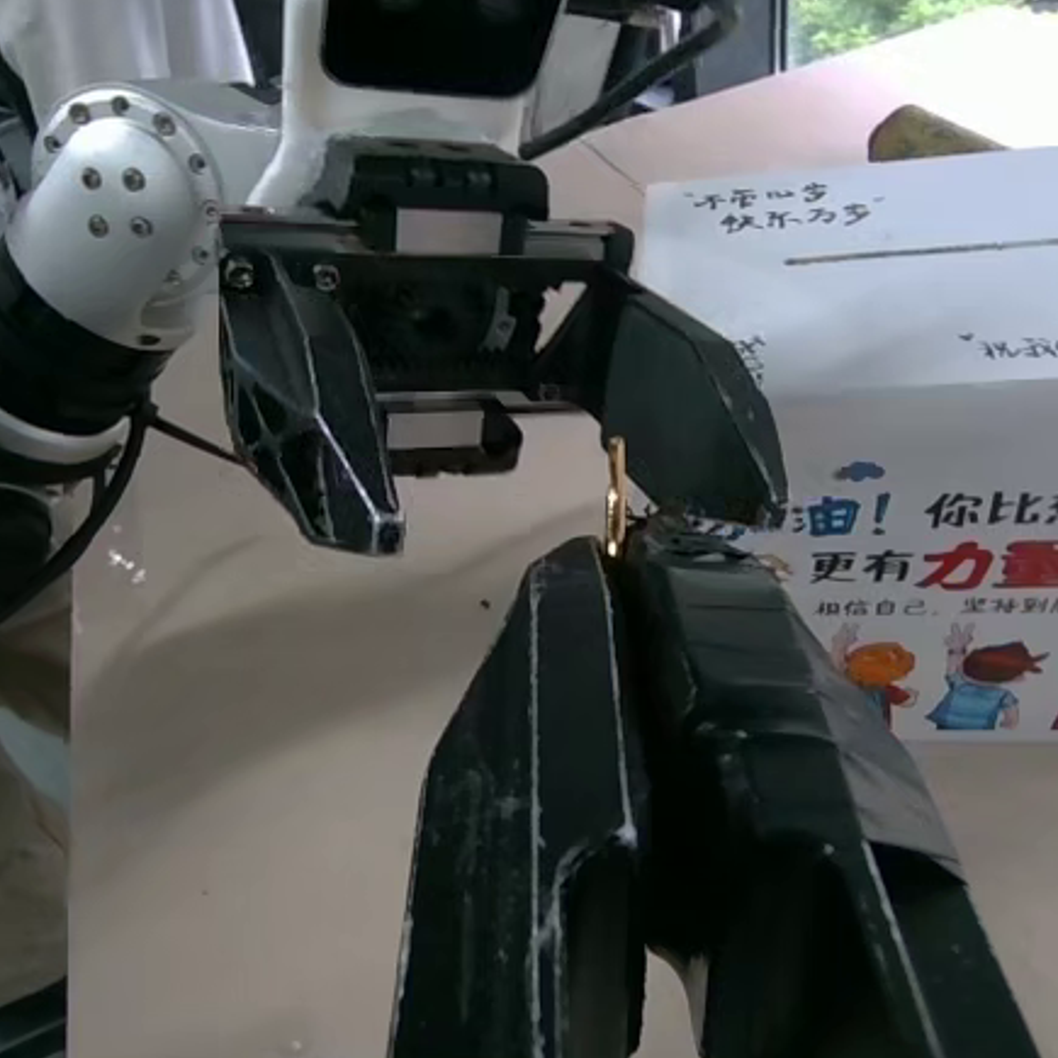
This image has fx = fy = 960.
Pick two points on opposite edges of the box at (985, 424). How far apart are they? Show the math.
Real size ≈ 18.9 cm
Endpoints: (964, 157), (1011, 738)
Apparent size = sqrt((1011 - 964)^2 + (738 - 157)^2) = 583 px
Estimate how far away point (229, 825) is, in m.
0.341
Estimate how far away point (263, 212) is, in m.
0.168
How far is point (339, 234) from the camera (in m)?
0.167
